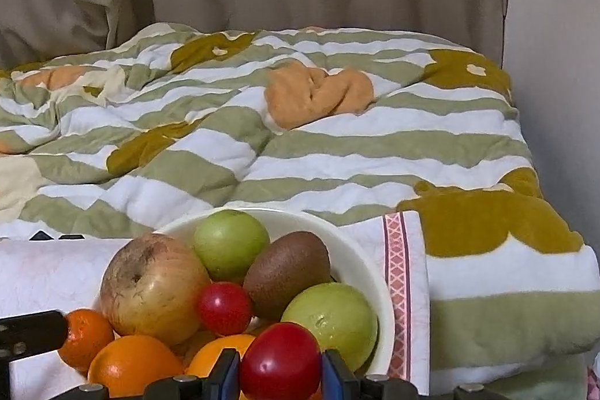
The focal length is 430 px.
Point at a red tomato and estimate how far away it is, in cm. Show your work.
Location: (279, 372)
Edge pixels: (254, 340), (310, 396)
Size in pixels = sqrt((310 - 254)^2 + (396 - 340)^2) = 79 px
Actual size: about 2.6 cm
Depth = focal length * actual size / size in pixels = 430 * 2.6 / 79 = 14.2 cm
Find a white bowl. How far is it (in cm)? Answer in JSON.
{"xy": [353, 268], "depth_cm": 28.2}
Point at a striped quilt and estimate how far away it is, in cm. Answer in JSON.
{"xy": [346, 127], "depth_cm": 76.2}
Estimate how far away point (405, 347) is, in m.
0.26
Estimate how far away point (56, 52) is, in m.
1.24
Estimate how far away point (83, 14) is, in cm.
116.7
